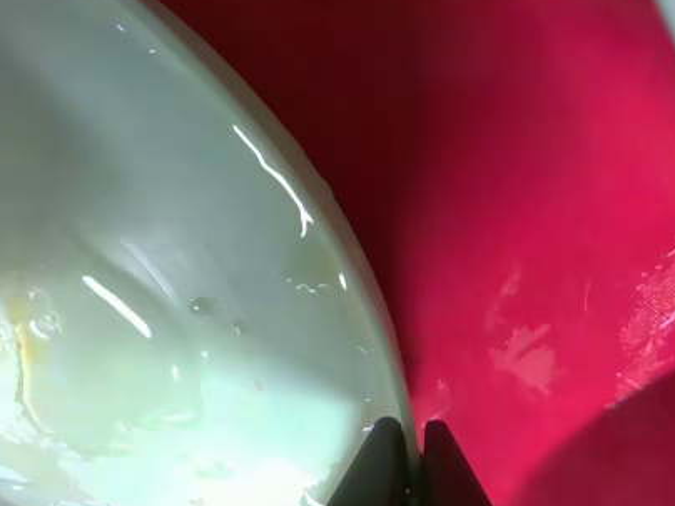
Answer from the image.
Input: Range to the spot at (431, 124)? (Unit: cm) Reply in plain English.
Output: 8.1 cm, roughly.
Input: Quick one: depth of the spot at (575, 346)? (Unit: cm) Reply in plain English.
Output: Estimated at 9.0 cm.
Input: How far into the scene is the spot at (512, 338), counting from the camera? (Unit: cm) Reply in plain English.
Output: Estimated at 9.4 cm.
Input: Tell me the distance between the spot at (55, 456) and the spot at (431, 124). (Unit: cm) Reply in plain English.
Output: Just about 12.8 cm.
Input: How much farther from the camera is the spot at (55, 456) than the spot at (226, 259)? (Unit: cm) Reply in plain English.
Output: 4.2 cm.
